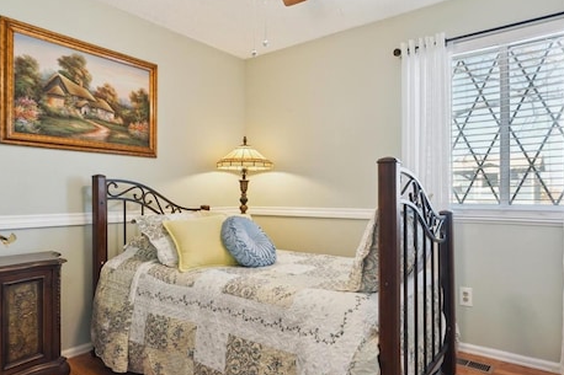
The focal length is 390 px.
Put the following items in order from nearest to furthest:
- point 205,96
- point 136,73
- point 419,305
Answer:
point 419,305
point 136,73
point 205,96

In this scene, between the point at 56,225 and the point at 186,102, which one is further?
the point at 186,102

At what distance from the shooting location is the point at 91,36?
9.05 feet

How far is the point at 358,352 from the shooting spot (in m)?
1.44

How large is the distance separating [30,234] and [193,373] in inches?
55.0

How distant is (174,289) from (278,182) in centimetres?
180

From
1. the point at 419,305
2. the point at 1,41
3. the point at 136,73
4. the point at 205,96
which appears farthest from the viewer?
the point at 205,96

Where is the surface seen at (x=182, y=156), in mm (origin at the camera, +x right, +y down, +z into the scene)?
(-856, -265, 3373)

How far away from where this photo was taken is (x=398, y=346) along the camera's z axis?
143cm

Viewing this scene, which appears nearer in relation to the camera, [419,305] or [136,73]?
[419,305]

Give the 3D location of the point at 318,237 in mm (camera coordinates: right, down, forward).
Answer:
(320, 446, 3420)

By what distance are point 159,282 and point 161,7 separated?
2000mm

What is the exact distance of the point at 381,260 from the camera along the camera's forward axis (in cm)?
144

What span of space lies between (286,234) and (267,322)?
1.95 meters

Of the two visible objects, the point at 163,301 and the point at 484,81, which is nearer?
the point at 163,301

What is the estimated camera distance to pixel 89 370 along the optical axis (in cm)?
245

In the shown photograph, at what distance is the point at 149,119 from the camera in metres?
3.09

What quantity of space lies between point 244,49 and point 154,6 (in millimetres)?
1004

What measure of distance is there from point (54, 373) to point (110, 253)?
891mm

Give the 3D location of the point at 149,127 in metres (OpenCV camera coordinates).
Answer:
(-1.05, -0.48, 3.09)

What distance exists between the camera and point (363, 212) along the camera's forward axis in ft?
10.3

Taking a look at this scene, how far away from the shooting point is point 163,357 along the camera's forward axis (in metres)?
2.10

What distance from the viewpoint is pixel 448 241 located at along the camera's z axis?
228cm
